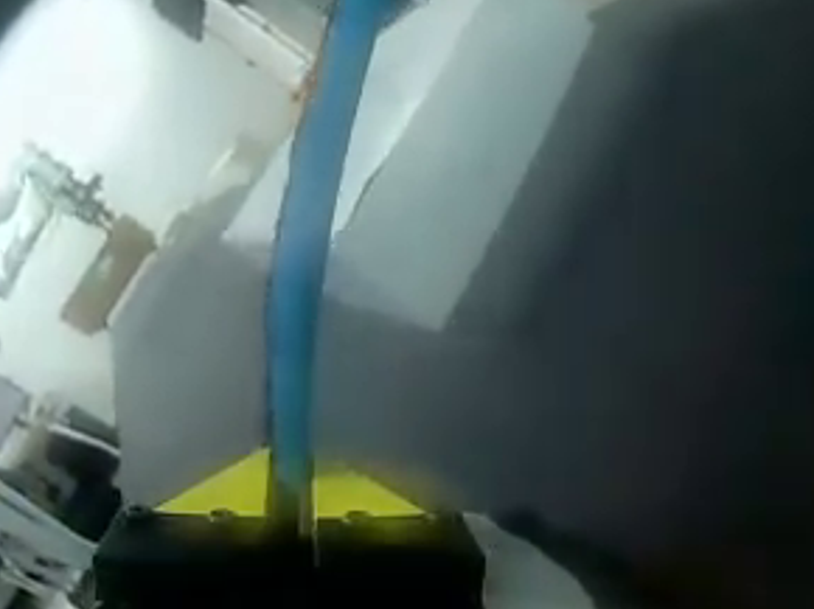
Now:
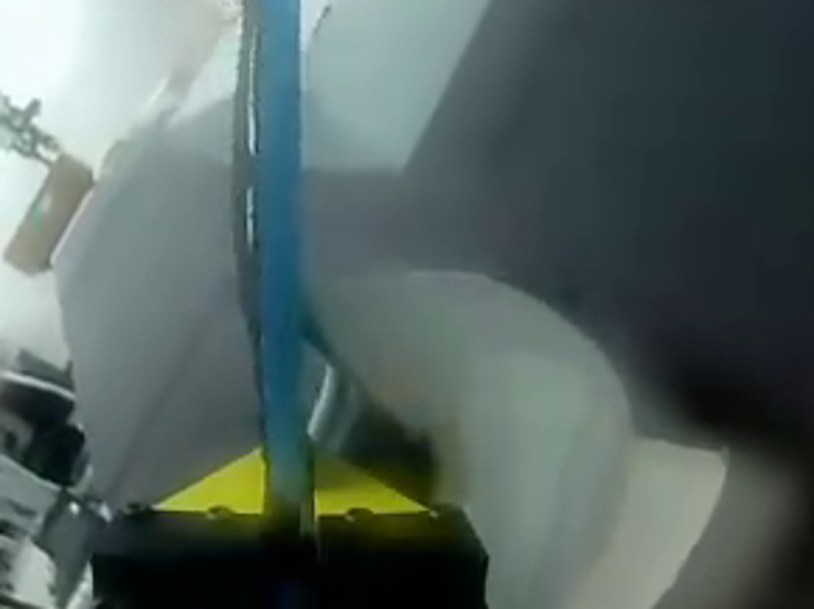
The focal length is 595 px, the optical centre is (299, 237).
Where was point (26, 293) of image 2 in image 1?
[81, 350]
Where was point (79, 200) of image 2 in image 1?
[139, 263]
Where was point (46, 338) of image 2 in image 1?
[97, 396]
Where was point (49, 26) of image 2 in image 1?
[115, 89]
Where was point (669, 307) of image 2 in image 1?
[650, 531]
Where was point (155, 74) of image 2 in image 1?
[220, 142]
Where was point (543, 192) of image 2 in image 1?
[560, 387]
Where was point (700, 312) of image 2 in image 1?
[675, 542]
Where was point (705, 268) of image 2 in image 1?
[689, 499]
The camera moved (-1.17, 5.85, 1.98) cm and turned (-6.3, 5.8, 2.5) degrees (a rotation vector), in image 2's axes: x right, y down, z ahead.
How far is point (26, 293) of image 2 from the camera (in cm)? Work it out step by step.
Same point in image 1: (81, 350)
Lens distortion: too large to triangulate
Depth by eye ≈ 401.2 cm
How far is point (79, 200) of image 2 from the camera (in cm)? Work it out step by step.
Same point in image 1: (139, 263)
Lens distortion: too large to triangulate
Depth by eye ≈ 404.0 cm
